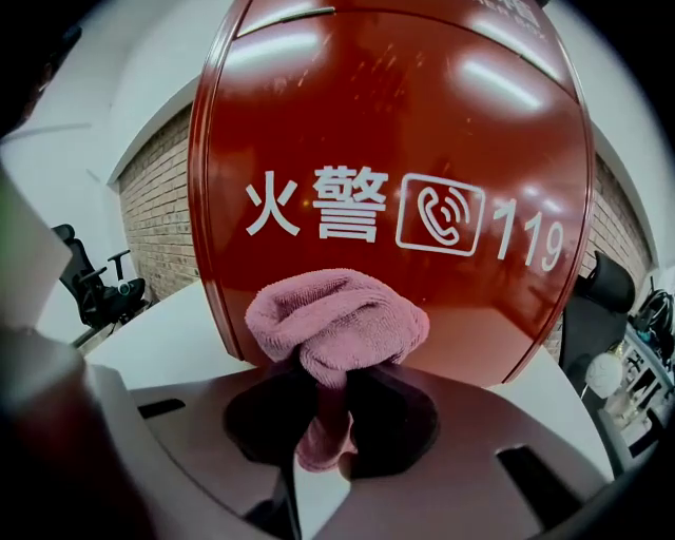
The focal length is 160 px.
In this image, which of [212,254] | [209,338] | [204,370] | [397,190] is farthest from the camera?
[209,338]

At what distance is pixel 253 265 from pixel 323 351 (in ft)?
0.222

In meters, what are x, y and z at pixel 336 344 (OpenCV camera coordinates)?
(0.001, 0.036, 0.079)

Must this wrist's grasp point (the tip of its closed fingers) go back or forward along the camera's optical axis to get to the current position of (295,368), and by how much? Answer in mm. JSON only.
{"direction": "back", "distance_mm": 30}

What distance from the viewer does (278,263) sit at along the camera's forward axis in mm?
92

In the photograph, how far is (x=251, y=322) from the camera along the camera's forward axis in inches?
3.23

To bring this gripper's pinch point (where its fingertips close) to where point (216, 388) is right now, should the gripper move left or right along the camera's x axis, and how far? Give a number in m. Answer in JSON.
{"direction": "left", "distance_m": 0.042}

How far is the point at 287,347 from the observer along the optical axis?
8.0 centimetres

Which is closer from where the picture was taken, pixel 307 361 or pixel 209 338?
pixel 307 361

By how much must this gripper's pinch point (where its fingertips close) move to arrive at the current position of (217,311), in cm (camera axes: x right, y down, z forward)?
(-9.4, -2.2, 1.2)

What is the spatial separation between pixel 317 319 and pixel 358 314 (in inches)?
0.85

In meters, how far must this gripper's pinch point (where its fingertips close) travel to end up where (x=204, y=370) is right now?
0.186

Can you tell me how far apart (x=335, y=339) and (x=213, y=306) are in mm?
112

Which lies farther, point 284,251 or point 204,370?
point 204,370

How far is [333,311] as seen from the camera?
0.268 ft

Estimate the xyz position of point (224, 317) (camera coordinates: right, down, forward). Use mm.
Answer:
(-96, 37, 120)

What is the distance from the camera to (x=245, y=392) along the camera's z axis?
0.163ft

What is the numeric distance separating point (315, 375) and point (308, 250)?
0.069 meters

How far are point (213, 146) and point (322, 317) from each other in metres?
0.127

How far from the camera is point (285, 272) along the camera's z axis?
94mm

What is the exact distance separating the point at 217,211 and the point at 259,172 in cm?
4.0

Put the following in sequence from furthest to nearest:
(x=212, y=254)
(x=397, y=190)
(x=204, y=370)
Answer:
(x=204, y=370) → (x=212, y=254) → (x=397, y=190)

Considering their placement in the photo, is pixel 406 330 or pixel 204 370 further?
pixel 204 370

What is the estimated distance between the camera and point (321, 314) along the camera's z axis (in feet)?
0.265

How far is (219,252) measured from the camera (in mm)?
97

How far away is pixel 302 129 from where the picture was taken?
6.4 cm

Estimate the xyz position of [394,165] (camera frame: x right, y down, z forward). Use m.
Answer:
(0.029, -0.053, 0.065)
